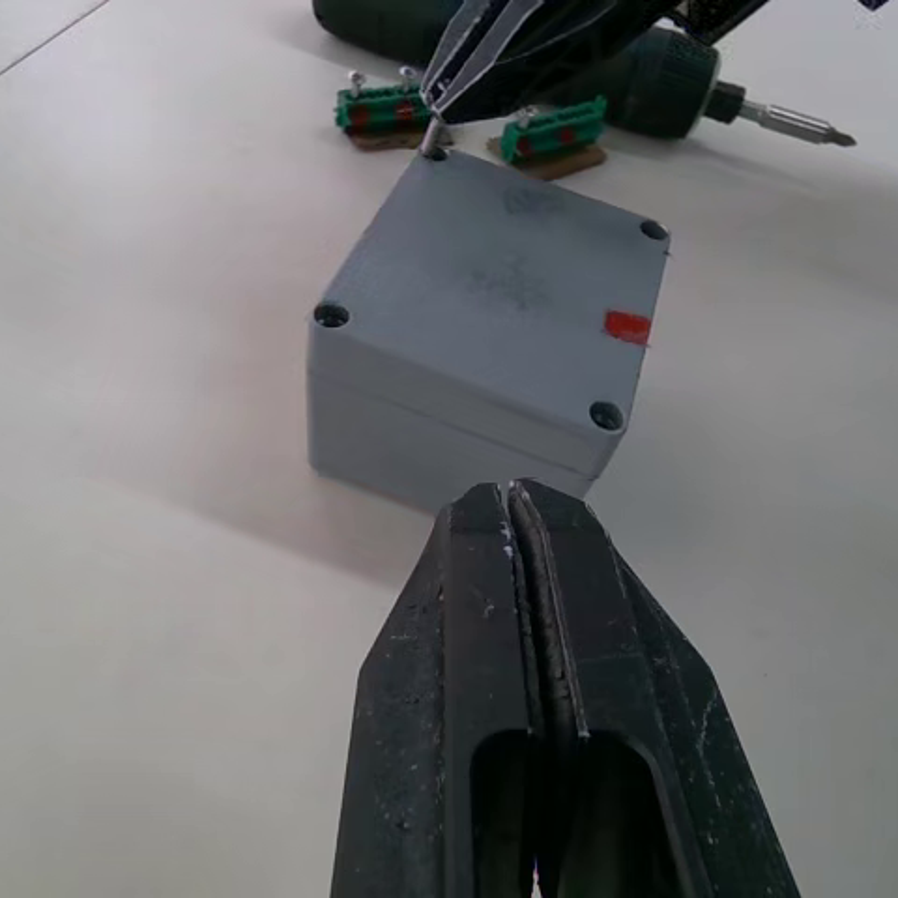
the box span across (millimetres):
73
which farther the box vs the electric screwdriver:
electric screwdriver
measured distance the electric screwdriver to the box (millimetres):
210
